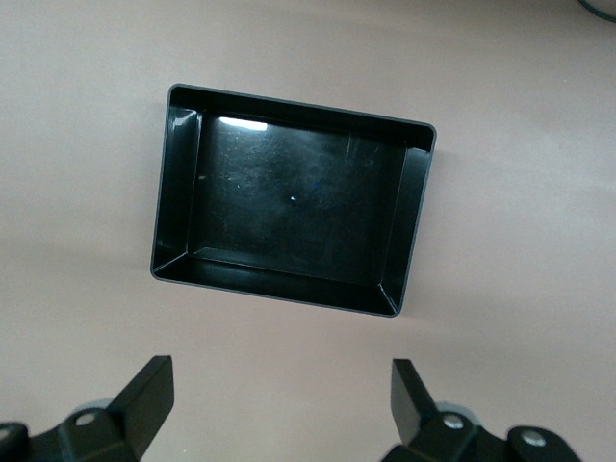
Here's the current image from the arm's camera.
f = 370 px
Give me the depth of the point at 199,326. 0.58 m
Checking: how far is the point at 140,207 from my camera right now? 0.56 m
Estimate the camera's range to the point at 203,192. 0.55 m
